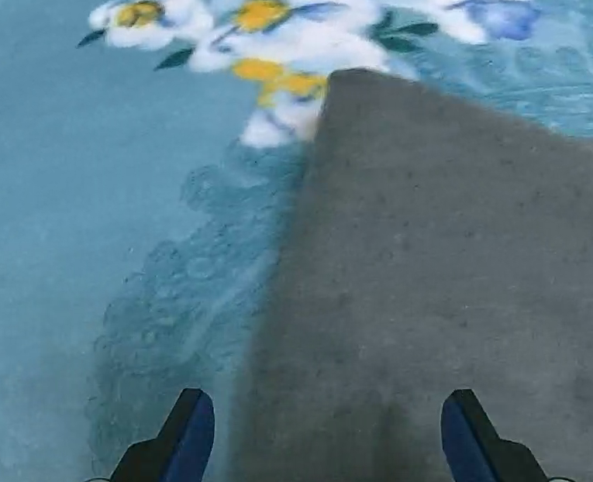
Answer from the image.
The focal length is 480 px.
Prompt: So which is further, the grey knit garment at pixel (512, 301) or the blue floral blanket at pixel (0, 225)? Tell me briefly.
Response: The more distant is the blue floral blanket.

Prompt: Which is the far one, the point at (37, 348) or the point at (384, 477)? Tell me briefly.
Response: The point at (37, 348) lies farther out.

Prompt: Quick one: depth of the point at (436, 147)? Tell me briefly.
Response: The point at (436, 147) sits about 6.7 in away.

Prompt: How much is the distance from the blue floral blanket at pixel (0, 225) to the grey knit garment at pixel (512, 301)? Tell me briefly.
Response: Just about 8.5 in.

